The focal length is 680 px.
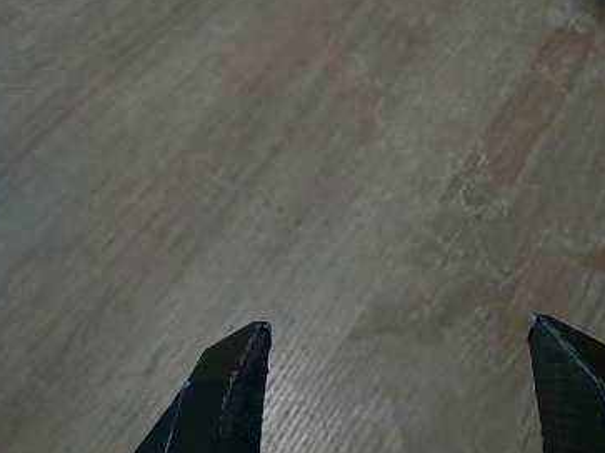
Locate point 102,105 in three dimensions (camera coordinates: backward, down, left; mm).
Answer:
(-286, -48, 80)

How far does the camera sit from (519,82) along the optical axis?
0.293m

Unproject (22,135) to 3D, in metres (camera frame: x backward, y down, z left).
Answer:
(-0.277, -0.035, 0.108)

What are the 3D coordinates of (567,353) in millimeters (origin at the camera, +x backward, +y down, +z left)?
(-97, 18, -38)

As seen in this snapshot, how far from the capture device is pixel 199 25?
30.7cm

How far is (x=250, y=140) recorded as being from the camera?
28.0 cm

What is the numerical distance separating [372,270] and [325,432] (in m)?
0.061

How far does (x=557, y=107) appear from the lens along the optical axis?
287mm

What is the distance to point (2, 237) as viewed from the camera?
25.6 centimetres

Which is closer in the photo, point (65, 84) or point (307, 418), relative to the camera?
point (307, 418)

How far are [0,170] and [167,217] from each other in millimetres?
67

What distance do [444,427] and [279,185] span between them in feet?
0.356

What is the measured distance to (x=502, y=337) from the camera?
23.8cm

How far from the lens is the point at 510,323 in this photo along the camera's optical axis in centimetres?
24.0

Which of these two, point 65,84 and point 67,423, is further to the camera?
point 65,84

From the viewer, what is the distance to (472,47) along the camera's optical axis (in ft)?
0.997

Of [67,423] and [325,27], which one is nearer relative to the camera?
[67,423]

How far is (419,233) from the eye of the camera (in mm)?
258

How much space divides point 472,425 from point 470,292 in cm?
4.8

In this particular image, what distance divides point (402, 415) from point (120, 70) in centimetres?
18.1

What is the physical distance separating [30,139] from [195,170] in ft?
0.216
